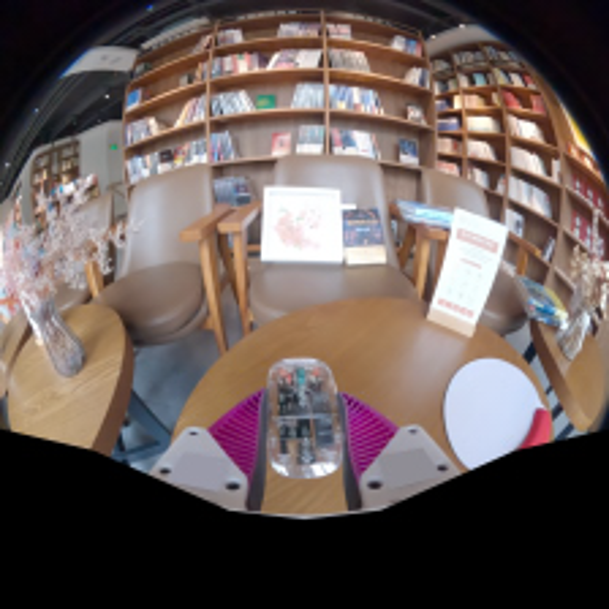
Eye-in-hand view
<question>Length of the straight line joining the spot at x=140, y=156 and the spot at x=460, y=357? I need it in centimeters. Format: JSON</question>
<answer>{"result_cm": 259.1}</answer>
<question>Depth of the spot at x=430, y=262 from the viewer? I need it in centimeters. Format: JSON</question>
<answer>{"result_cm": 84.5}</answer>
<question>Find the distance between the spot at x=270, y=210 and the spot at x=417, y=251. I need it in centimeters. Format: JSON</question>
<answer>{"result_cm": 54.4}</answer>
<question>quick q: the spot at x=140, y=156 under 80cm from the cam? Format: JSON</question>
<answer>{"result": false}</answer>
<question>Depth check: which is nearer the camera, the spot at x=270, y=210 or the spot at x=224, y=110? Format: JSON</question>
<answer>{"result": "spot at x=270, y=210"}</answer>
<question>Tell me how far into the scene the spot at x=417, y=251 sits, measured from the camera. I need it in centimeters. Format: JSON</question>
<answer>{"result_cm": 72.2}</answer>
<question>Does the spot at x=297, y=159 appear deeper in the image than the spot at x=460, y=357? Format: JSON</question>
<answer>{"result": true}</answer>
